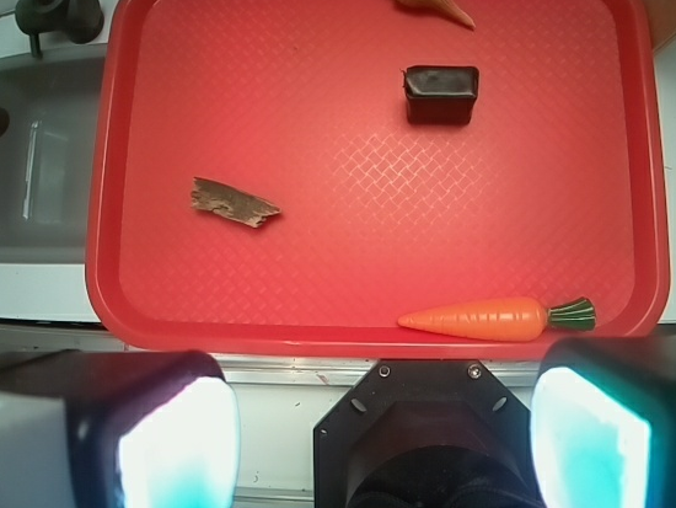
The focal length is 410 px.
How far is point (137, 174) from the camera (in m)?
0.30
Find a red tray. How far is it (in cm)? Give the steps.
Location: (365, 337)
Edge pixels: (96, 154), (660, 154)
Span in pixels = 660 - 96 = 564 px
Actual span ≈ 40.9 cm
Depth = focal length · actual span / span in pixels = 410 · 40.9 / 564 = 29.7 cm
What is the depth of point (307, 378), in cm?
28.2
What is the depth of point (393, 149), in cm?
29.7
